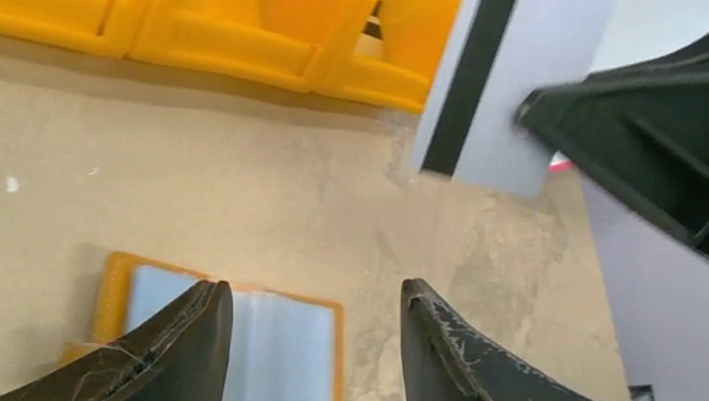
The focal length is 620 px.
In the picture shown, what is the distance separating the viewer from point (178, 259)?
1.014 ft

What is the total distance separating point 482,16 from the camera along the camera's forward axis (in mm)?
198

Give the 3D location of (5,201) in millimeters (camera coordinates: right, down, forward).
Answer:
(-145, 1, 254)

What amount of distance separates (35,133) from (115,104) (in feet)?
0.142

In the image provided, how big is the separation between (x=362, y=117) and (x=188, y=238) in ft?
0.583

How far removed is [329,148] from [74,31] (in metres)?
0.188

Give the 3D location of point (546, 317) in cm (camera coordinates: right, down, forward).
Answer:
(17.9, 11.0, 58.6)

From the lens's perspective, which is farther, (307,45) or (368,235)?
(368,235)

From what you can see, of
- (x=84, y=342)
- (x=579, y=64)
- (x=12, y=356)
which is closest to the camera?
(x=579, y=64)

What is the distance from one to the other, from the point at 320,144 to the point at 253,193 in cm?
7.1

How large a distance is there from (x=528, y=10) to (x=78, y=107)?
0.676 feet

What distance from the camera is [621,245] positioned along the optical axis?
715 mm

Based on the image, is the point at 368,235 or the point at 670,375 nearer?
the point at 368,235

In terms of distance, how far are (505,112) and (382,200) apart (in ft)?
0.770

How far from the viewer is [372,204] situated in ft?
1.419

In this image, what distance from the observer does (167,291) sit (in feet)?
0.910

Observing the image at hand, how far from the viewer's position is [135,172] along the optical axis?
0.990ft

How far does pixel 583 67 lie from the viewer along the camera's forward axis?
0.692ft

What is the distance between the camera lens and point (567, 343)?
60.5 centimetres

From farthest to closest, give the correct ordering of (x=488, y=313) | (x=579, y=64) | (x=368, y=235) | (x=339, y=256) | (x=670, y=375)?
(x=670, y=375), (x=488, y=313), (x=368, y=235), (x=339, y=256), (x=579, y=64)

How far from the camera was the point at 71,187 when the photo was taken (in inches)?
10.88

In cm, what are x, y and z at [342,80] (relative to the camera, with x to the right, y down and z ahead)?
(-0.8, -7.3, 37.8)

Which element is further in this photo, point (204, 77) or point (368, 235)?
point (368, 235)
